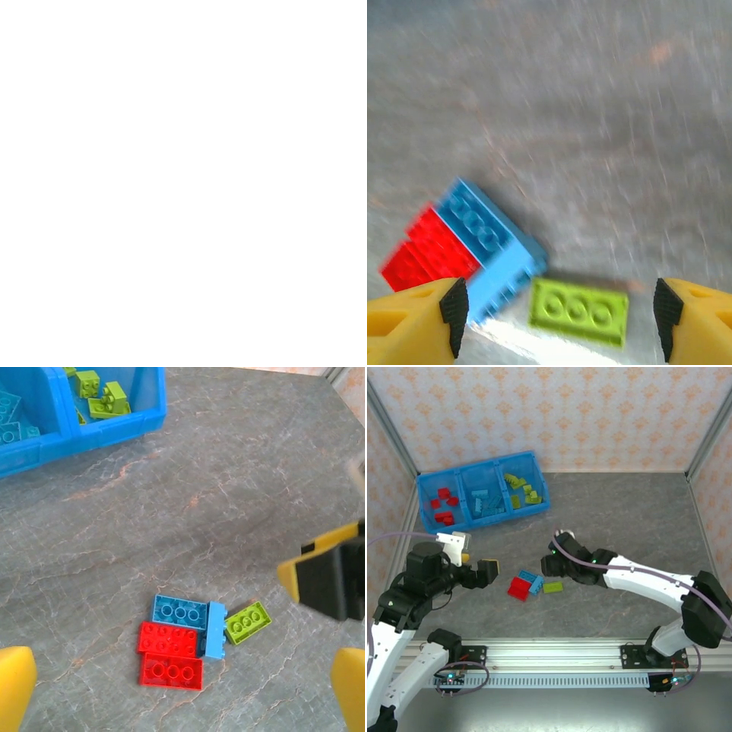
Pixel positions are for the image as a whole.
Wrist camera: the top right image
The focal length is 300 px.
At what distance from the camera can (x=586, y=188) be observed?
21.6 cm

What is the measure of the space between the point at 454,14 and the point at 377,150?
5.76 inches

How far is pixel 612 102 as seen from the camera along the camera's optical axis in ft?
0.724

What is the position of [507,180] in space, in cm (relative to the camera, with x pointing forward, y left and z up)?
(23.6, 3.3, 0.1)

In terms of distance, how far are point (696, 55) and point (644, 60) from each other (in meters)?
0.036

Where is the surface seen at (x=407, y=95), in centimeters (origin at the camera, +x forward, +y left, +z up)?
(28.1, 13.3, 8.2)

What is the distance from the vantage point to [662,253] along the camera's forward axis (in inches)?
7.64

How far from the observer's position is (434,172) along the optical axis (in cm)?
25.8

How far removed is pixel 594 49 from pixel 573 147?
0.081m

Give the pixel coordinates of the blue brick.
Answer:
(488,235)

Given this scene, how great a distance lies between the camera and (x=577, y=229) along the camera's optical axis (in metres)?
0.213

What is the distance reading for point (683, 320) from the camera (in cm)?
7.3

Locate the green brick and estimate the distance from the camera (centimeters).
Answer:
[578, 311], 19.5 centimeters

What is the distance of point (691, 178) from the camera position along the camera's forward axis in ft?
0.643

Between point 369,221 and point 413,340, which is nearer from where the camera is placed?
point 413,340

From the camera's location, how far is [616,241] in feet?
0.669

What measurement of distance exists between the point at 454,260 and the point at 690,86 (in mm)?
209

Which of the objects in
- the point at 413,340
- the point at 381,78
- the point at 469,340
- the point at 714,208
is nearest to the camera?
the point at 413,340

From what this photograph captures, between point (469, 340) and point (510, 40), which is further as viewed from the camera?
point (510, 40)
